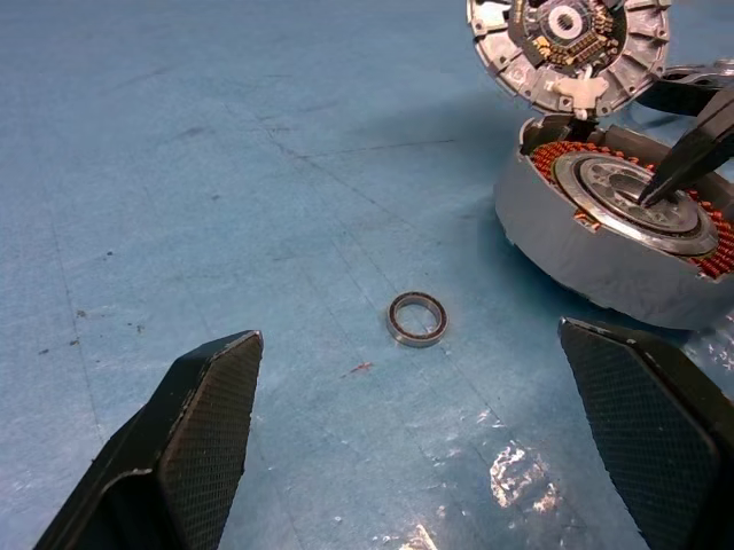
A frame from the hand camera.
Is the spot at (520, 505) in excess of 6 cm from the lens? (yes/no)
Yes.
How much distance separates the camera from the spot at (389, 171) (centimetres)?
20.9 cm.
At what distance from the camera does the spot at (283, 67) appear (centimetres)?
26.7 cm.
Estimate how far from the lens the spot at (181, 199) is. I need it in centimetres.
18.3 cm.
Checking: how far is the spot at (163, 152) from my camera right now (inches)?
8.0 in.
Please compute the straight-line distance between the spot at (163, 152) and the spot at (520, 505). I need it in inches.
7.7 in.
